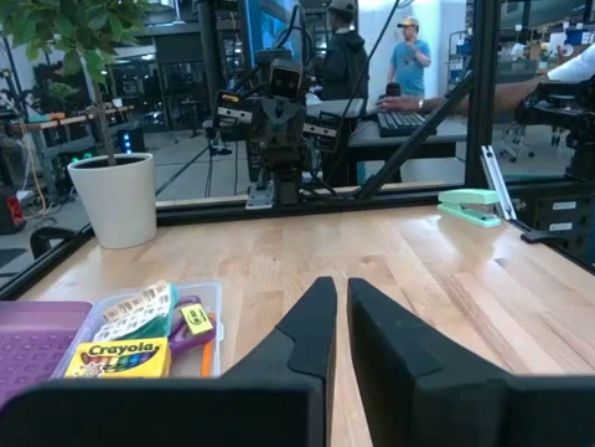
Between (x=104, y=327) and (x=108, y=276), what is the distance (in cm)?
20.9

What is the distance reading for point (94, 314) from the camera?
41.5cm

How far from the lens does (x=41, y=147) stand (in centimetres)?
428.9

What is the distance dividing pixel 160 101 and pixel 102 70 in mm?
4898

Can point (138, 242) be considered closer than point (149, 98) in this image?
Yes

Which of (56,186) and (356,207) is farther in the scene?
(56,186)

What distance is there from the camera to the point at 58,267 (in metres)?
0.627

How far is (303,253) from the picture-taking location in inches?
23.84

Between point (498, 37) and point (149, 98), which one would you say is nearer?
point (498, 37)

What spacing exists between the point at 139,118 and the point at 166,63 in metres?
0.772

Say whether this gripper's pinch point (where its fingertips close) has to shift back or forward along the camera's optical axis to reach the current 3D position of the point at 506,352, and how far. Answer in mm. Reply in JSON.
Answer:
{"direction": "forward", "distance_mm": 248}

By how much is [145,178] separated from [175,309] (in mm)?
317

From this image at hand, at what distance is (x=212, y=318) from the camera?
15.66 inches

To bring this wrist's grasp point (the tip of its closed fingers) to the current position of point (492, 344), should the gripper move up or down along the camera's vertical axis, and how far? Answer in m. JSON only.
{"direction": "down", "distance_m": 0.093}

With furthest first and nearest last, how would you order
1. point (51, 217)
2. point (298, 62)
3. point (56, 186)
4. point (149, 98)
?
point (149, 98), point (56, 186), point (51, 217), point (298, 62)

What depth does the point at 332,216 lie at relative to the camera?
75.1 centimetres

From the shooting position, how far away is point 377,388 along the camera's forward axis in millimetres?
78

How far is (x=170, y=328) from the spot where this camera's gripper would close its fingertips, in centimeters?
31.5

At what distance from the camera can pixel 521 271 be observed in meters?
0.496

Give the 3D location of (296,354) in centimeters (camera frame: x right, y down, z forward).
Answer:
(0.0, 2.1, 6.5)

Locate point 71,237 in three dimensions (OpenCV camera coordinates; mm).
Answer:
(-386, 24, 689)

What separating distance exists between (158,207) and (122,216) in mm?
171

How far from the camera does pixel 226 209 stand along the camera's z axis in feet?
2.642

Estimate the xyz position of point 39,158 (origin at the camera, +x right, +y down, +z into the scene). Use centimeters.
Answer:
(-270.4, -68.2, 423.2)

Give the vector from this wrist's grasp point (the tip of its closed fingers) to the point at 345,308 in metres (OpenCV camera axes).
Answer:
(0.040, 0.073, 0.331)

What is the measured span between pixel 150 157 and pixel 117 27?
8.77 inches

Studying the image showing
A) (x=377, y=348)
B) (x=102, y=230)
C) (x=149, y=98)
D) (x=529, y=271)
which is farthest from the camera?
(x=149, y=98)
